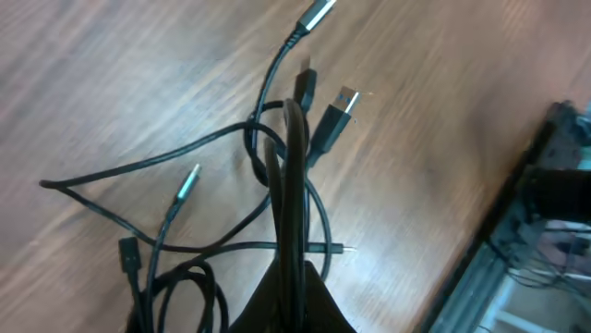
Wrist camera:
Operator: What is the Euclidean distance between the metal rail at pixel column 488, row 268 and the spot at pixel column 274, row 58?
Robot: about 356 mm
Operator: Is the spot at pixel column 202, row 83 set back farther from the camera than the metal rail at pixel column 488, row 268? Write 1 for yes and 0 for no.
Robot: 0
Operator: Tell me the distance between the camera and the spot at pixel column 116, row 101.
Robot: about 261 mm
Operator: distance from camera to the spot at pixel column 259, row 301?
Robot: about 66 mm
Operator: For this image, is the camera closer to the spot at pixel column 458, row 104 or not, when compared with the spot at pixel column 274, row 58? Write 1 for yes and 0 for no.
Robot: 0
